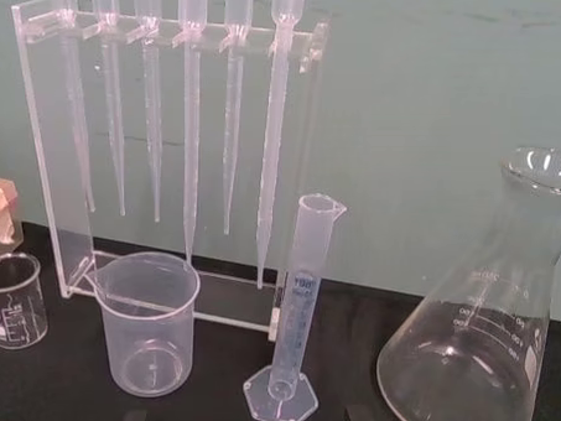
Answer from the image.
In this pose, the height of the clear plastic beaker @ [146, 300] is 6.5 centimeters.
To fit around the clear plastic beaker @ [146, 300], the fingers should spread 4.8 centimeters.
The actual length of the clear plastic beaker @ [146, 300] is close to 8.2 centimeters.
